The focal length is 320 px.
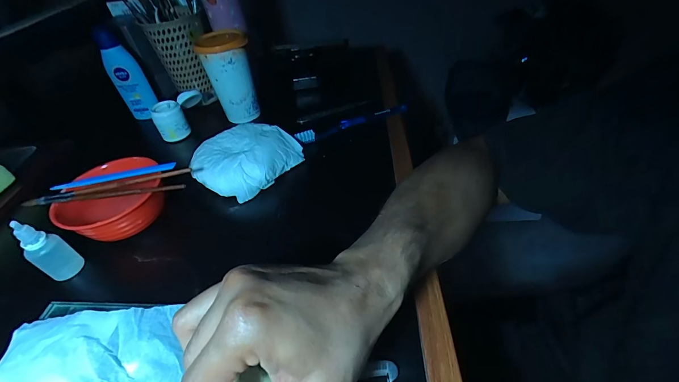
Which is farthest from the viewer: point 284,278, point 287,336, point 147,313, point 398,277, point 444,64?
point 444,64

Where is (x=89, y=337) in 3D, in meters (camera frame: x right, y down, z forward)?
(-0.207, 0.122, 0.266)

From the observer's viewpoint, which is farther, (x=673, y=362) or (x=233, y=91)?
(x=233, y=91)

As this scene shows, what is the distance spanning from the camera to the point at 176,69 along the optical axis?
53.2 centimetres

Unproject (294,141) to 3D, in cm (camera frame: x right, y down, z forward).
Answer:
(-6.1, -6.7, 43.2)

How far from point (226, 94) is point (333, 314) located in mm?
413

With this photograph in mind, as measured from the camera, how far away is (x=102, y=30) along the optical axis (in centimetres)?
49.2

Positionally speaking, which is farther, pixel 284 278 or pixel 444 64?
pixel 444 64

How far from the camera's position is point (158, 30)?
487 millimetres

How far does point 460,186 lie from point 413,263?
103mm

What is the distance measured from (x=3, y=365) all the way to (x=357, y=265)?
0.963 ft

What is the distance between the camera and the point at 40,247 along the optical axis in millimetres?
308

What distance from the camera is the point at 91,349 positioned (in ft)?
0.843

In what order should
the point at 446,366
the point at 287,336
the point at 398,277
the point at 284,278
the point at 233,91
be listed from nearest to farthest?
the point at 287,336 < the point at 284,278 < the point at 398,277 < the point at 446,366 < the point at 233,91

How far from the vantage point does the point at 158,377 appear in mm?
238

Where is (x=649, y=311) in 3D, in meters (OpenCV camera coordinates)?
(0.252, 0.098, 0.262)

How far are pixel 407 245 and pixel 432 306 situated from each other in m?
0.079

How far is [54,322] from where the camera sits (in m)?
0.278

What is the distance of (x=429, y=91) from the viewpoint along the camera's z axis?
104.7cm

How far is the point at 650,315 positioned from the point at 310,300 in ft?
0.929

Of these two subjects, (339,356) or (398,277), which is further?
(398,277)

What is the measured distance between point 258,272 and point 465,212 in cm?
18.6

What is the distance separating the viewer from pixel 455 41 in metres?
0.834
